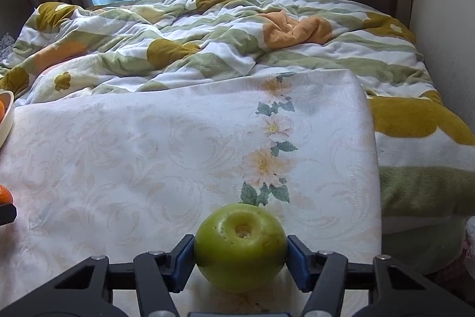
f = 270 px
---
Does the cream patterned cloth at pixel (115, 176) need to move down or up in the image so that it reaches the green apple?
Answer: down
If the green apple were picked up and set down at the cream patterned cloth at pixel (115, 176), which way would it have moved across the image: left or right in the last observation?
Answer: left
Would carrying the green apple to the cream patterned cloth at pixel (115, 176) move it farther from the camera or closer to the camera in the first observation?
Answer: farther
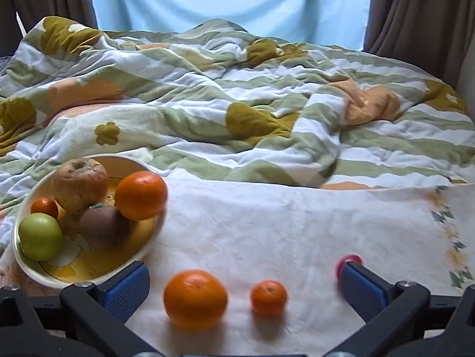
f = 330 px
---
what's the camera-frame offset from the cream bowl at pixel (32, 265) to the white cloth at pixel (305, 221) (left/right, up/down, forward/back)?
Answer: right 30 centimeters, up 5 centimeters and forward 8 centimeters
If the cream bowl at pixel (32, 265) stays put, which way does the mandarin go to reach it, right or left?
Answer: left
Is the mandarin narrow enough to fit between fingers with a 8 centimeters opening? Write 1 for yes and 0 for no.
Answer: 1
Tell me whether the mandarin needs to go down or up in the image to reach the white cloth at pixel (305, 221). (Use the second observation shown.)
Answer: up
